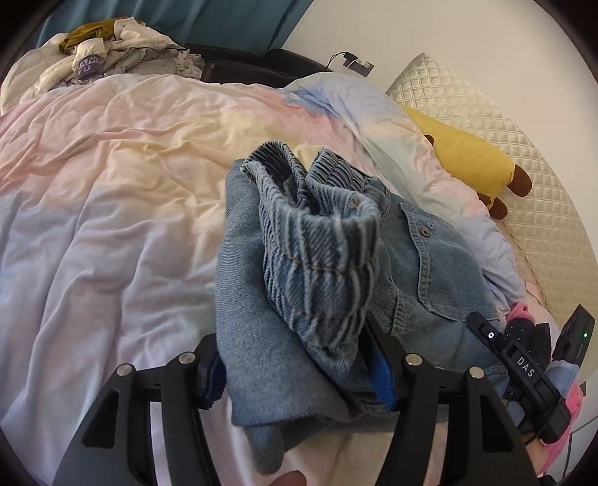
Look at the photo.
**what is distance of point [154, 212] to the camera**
16.9 cm

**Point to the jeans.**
[325, 262]

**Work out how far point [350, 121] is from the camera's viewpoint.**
48.6 cm

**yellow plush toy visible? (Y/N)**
Y

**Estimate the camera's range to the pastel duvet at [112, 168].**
15.9 cm

